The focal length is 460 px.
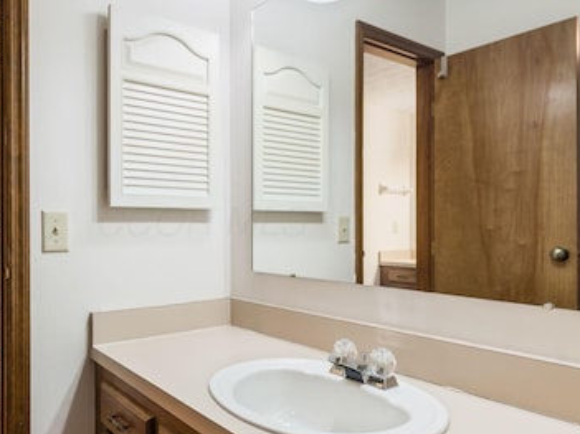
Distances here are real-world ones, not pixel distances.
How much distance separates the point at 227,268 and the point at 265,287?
179 mm

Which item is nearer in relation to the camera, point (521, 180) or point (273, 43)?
point (521, 180)

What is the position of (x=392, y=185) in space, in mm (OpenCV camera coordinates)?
(248, -80, 1267)

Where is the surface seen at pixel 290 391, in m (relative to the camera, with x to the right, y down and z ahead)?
(-0.01, 0.43, 1.16)

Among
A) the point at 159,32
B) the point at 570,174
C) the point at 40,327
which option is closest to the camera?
the point at 570,174

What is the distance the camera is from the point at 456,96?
1.15m

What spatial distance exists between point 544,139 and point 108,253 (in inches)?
43.6

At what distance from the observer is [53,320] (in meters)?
1.20

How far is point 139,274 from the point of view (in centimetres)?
139

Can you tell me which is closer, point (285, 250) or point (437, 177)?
point (437, 177)

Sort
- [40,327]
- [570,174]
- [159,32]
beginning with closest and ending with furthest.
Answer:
[570,174]
[40,327]
[159,32]

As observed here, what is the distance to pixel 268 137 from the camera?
5.06 feet

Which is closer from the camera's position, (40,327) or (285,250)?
(40,327)

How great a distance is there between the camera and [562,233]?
3.27 ft

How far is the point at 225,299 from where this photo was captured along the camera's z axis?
1.62 m

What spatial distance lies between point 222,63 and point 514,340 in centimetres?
120

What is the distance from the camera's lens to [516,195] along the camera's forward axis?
3.47 feet

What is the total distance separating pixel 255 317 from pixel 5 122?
95 centimetres

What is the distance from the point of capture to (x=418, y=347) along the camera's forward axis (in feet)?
3.72

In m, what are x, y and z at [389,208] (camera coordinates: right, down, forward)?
(0.24, -0.02, 1.28)

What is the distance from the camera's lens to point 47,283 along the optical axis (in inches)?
46.9

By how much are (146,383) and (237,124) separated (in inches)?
37.2

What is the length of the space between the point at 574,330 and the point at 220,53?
4.11 feet
